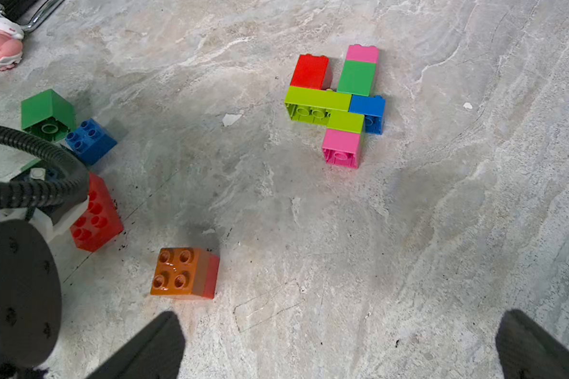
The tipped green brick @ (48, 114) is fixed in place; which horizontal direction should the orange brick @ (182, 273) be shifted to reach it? left
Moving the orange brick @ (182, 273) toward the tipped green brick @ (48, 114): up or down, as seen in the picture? up
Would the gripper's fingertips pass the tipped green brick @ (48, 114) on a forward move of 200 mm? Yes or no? no
